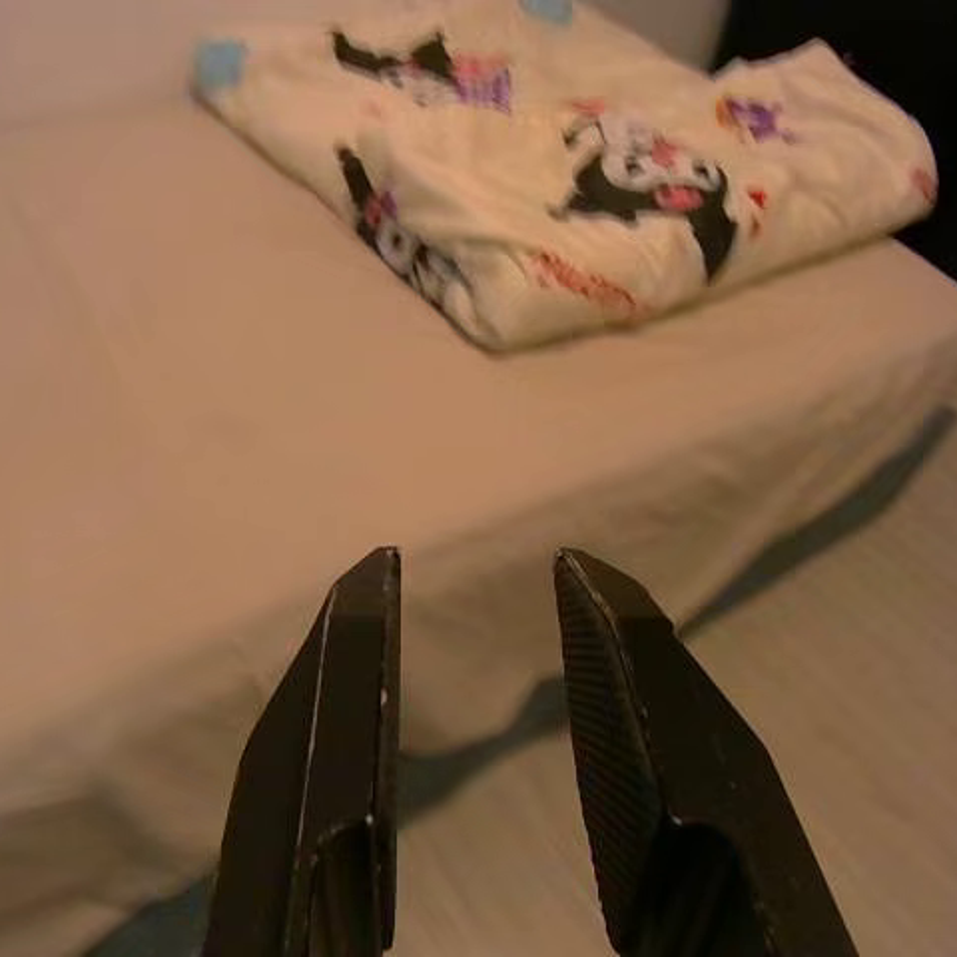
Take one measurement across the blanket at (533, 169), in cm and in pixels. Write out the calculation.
True span ~ 71.8 cm
Edge pixels: (320, 196), (915, 121)
Span in the image = sqrt((915 - 320)**2 + (196 - 121)**2) = 600 px
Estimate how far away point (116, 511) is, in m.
0.568
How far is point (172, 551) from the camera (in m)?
0.549
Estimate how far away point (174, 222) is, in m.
0.846
